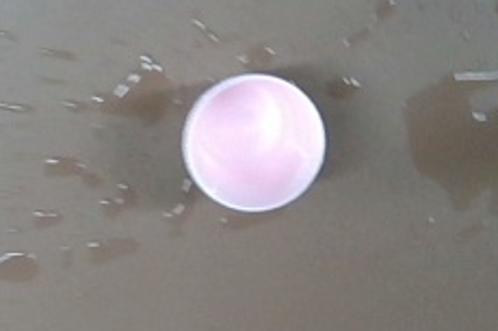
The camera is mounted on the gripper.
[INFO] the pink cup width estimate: 78 millimeters.
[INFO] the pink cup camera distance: 484 millimeters.
